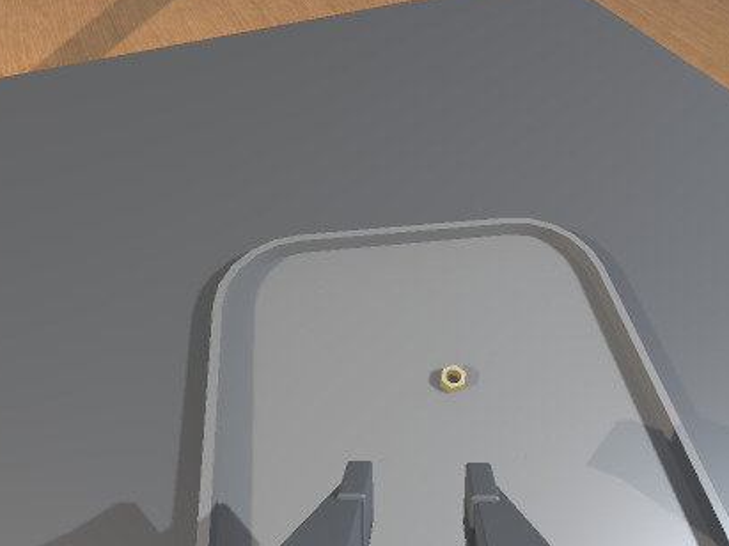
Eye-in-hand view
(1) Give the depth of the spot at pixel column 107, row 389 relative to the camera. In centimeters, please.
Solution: Depth: 21.3 cm.
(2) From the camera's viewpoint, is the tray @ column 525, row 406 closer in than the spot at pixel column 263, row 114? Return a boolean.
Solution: true
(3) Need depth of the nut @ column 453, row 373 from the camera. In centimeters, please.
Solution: 20.5 cm from the camera.
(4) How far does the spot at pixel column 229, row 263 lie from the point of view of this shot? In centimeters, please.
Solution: Estimated at 25.5 cm.
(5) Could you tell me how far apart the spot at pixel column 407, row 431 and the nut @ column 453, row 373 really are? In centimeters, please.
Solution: It comes to 3.2 cm.
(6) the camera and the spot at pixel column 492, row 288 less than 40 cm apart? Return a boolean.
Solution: true
